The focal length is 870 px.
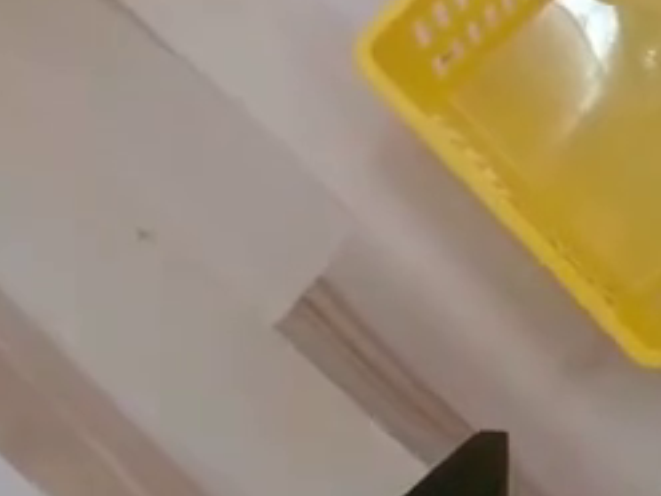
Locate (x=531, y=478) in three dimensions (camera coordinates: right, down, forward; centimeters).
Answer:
(6.3, 7.3, 26.5)

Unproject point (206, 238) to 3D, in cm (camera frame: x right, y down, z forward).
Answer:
(-3.7, -0.2, 29.1)

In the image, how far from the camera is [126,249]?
0.296m

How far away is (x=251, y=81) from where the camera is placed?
0.952 feet

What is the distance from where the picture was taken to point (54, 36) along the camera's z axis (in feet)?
0.998

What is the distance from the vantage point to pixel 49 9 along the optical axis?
30.5 cm

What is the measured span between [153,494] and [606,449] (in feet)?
0.478

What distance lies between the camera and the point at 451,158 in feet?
0.716

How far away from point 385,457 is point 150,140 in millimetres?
125

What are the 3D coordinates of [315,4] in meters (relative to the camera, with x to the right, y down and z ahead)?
(-0.003, -0.076, 0.287)

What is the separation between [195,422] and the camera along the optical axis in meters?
0.288

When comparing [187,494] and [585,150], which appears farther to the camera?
[187,494]

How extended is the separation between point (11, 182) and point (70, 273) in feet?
0.112

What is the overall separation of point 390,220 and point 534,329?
2.24 inches

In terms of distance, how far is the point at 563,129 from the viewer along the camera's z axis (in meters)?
0.269

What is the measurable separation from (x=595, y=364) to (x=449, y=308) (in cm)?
5.0

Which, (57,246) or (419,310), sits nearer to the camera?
(419,310)

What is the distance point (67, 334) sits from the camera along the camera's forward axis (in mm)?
298

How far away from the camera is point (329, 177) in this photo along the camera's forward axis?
28.4cm

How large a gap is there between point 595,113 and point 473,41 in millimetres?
45

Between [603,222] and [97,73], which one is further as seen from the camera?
[97,73]
